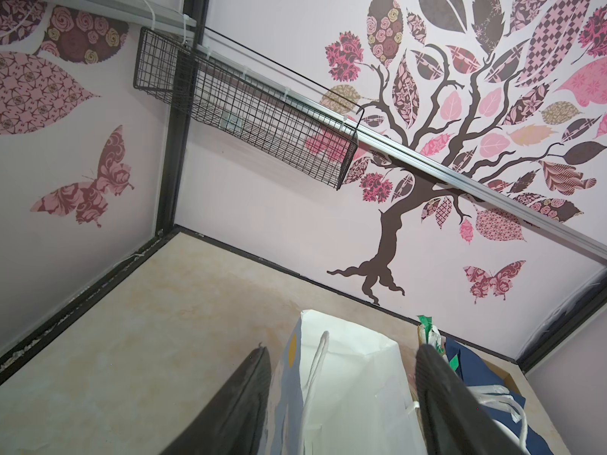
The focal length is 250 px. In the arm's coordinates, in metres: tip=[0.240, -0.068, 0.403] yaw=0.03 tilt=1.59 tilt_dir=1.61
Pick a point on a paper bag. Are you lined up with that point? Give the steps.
Paper bag: at (351, 378)
Where the gripper would land if lowered straight down: below the picture
Error right in the picture ≈ 0.104 m
Error up in the picture ≈ 0.144 m
Picture right, in the arm's axes = (cos(yaw), sin(yaw)) = (cos(0.03), sin(0.03)) = (1.000, 0.030)
Picture up, in the arm's axes = (-sin(yaw), cos(yaw)) = (-0.030, 1.000)
Move = error right × picture right + error up × picture up = 0.104 × (1.000, 0.030) + 0.144 × (-0.030, 1.000) = (0.100, 0.147) m
New position = tip + move = (0.240, -0.068) + (0.100, 0.147) = (0.340, 0.079) m
Length of the move = √(0.100² + 0.147²) = 0.178 m
Lined up (within 0.02 m)? 0.178 ≥ 0.02, so no
